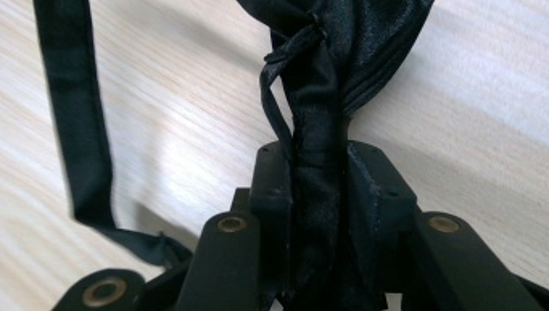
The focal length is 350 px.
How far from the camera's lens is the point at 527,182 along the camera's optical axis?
11.3cm

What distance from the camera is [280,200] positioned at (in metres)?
0.07

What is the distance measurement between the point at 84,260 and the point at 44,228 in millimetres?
27

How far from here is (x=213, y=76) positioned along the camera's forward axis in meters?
0.14

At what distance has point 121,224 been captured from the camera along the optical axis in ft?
0.46

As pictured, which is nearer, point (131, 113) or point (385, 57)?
point (385, 57)

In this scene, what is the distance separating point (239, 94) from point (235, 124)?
12 mm

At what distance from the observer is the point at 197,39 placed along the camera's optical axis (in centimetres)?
13.9

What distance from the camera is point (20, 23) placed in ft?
0.52

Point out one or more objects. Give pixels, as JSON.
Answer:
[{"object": "black satin bow tie", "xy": [343, 52]}]

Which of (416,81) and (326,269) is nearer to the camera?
(326,269)

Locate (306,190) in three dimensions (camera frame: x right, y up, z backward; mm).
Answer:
(9, -9, -92)

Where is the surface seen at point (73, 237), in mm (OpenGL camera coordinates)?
(-86, -35, -153)

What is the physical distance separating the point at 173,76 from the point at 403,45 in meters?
0.09

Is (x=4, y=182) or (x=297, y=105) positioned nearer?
(x=297, y=105)

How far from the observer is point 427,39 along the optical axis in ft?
0.39

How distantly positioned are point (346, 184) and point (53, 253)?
135 mm

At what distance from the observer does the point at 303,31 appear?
0.09m
